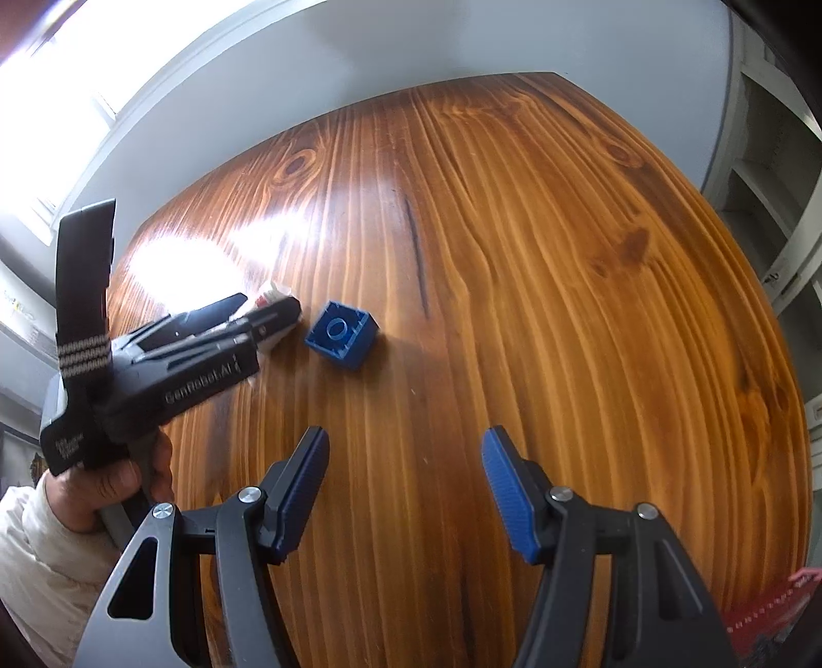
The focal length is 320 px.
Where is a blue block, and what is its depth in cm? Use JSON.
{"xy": [343, 332], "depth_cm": 17.8}
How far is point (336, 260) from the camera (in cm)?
23.7
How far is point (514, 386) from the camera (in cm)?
16.1
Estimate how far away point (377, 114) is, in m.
0.364
